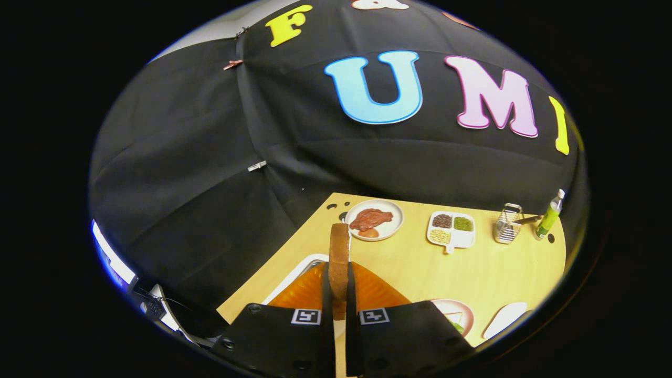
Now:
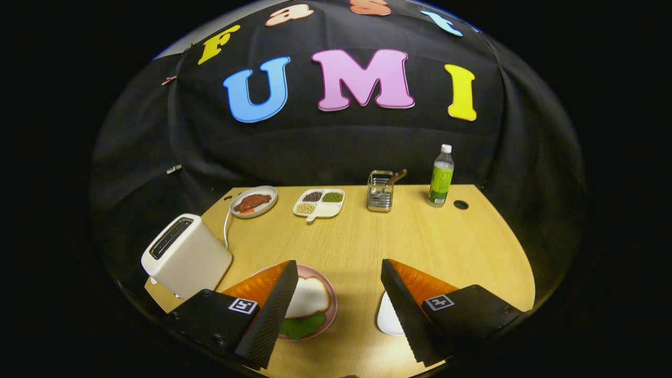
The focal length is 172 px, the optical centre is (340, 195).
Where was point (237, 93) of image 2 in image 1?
[349, 85]
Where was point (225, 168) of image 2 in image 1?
[323, 169]
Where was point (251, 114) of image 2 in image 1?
[373, 114]
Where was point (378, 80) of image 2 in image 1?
[512, 103]
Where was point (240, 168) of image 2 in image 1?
[346, 173]
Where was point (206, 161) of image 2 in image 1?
[298, 159]
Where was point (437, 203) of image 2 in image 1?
[540, 237]
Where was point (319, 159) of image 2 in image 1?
[447, 177]
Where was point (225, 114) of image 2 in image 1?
[332, 108]
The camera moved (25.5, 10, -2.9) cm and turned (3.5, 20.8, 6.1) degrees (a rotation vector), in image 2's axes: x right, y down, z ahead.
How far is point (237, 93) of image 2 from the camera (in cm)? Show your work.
Same point in image 1: (349, 85)
Lens distortion: too large to triangulate
Estimated depth ≈ 51.8 cm
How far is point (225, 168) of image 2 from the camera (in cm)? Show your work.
Same point in image 1: (323, 169)
Lens distortion: too large to triangulate
Estimated depth ≈ 76.5 cm
